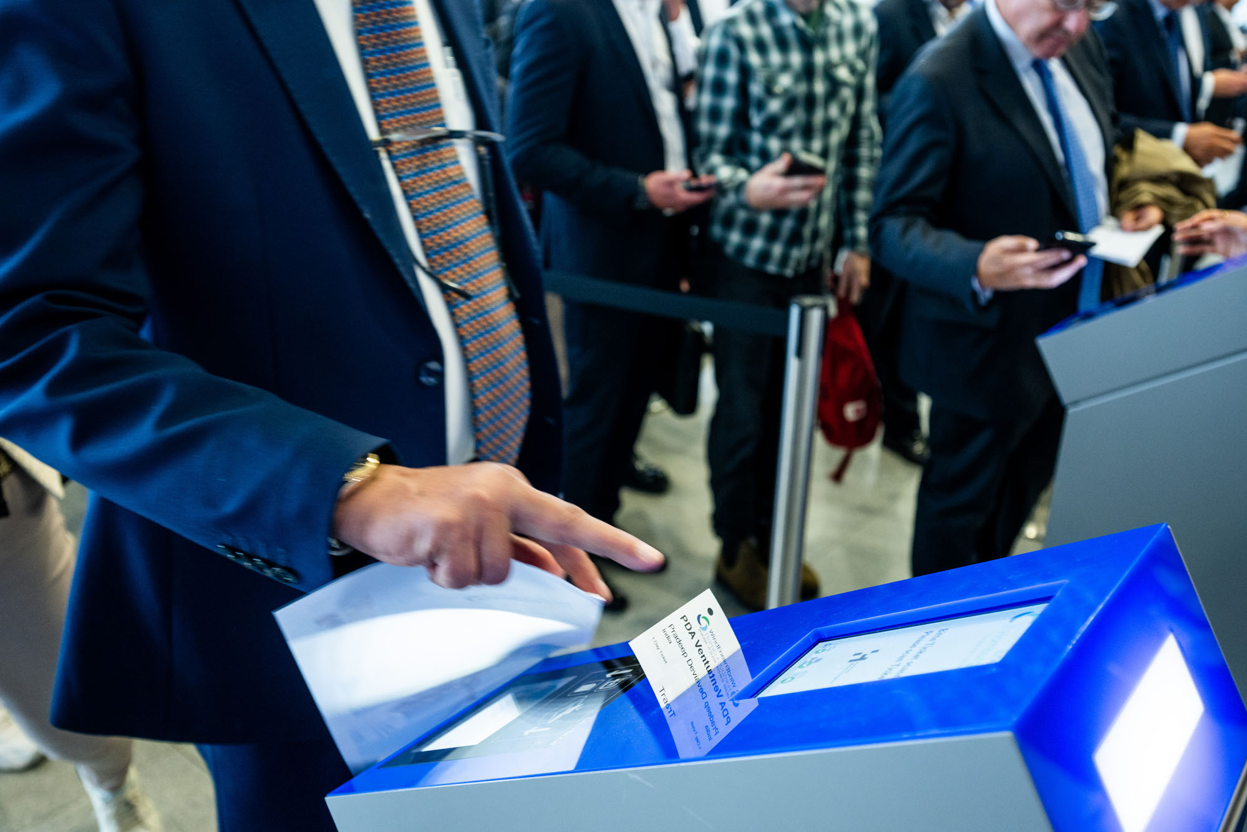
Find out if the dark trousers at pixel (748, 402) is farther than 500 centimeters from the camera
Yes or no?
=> No.
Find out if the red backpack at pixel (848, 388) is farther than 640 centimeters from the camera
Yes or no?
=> No.
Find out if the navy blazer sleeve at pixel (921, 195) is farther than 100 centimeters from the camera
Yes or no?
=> Yes.
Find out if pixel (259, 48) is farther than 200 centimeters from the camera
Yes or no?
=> No.
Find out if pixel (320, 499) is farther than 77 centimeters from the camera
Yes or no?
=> Yes.
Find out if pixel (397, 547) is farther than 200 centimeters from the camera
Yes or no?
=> No.
